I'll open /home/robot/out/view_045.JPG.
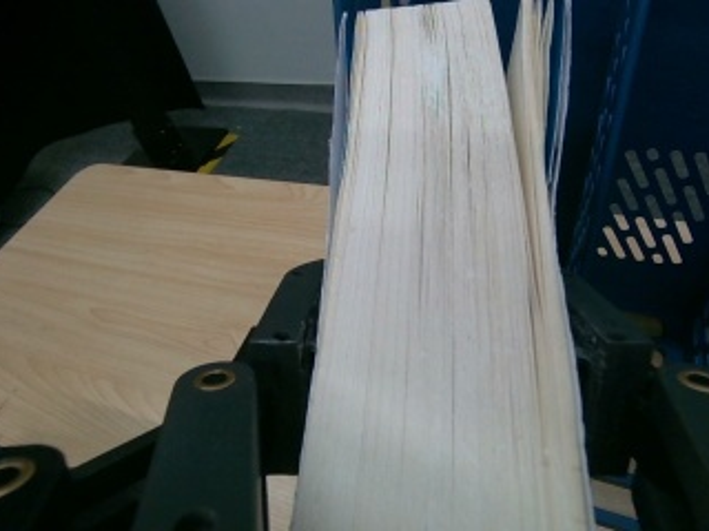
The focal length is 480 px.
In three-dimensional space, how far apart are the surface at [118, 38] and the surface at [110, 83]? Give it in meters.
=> 0.17 metres.
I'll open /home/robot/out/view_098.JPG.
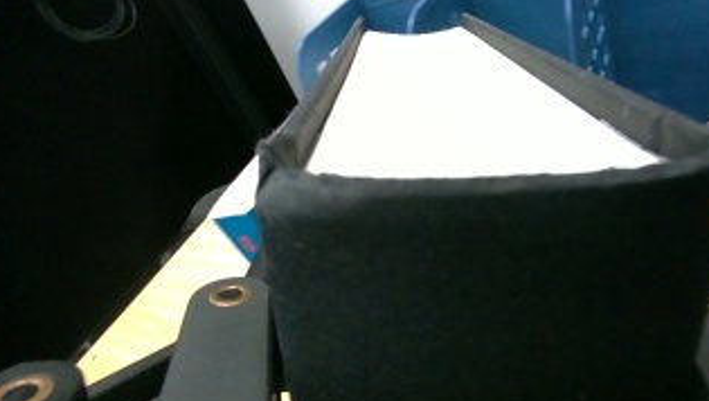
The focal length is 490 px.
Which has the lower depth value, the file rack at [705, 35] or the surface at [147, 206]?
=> The file rack at [705, 35].
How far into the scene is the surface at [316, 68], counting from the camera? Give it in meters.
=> 0.32 metres.
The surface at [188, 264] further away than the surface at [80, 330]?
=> Nope.
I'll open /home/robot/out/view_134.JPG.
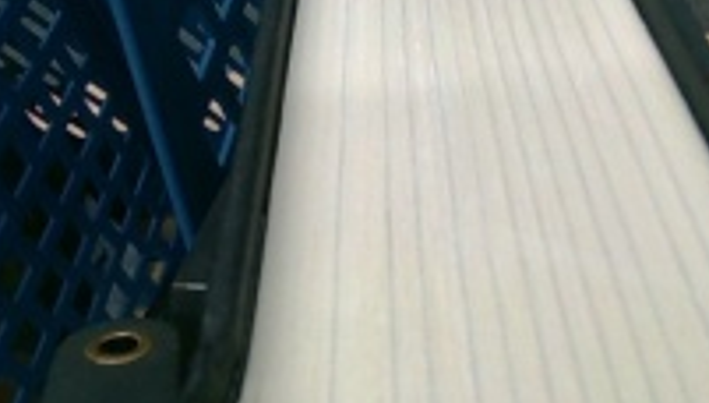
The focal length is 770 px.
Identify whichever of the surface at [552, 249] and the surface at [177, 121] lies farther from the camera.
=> The surface at [177, 121].
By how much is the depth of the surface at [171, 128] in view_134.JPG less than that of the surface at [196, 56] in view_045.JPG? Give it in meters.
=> 1.54 metres.
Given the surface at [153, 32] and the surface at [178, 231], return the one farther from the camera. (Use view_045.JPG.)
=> The surface at [153, 32].
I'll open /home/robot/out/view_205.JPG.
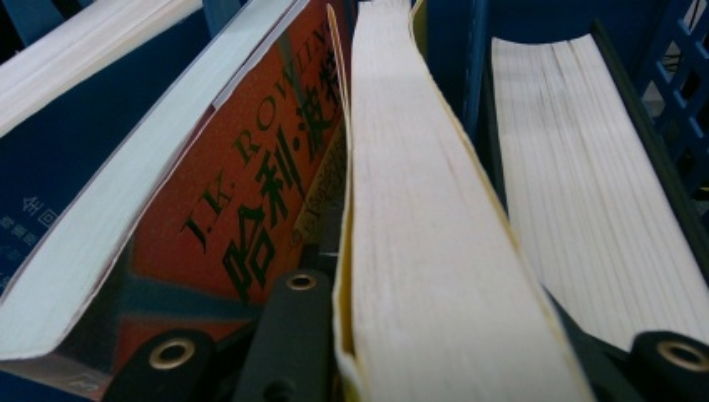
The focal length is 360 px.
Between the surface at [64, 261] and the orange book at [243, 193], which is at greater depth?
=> The orange book at [243, 193].
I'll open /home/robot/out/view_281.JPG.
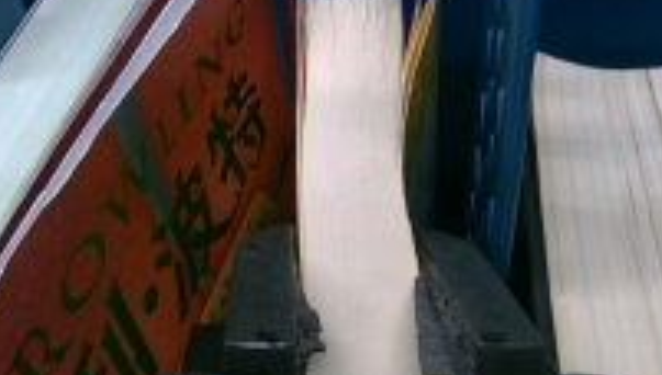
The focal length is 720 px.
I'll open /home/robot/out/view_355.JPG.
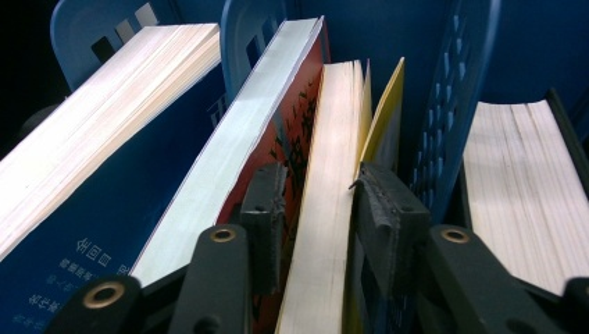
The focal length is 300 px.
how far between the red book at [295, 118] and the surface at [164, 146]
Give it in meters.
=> 0.06 metres.
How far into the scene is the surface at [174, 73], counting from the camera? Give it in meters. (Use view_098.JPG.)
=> 1.71 metres.
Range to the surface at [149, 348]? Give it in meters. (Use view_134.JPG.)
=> 0.07 metres.
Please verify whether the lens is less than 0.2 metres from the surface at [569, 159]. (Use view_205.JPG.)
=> Yep.
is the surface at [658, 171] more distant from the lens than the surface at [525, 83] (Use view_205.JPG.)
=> Nope.
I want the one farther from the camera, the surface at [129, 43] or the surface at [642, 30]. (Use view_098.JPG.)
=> The surface at [129, 43].
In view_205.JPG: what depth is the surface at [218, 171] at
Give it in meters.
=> 0.09 metres.
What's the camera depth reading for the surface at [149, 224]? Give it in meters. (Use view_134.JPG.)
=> 0.30 metres.
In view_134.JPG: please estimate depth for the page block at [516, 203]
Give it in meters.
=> 0.08 metres.
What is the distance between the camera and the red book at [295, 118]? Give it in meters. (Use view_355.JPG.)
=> 0.13 metres.
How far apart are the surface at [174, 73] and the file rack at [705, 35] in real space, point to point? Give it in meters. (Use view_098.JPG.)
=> 1.71 metres.
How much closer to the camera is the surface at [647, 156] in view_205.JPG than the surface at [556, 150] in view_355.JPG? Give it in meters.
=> 0.02 metres.
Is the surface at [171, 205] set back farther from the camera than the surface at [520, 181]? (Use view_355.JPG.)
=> Nope.
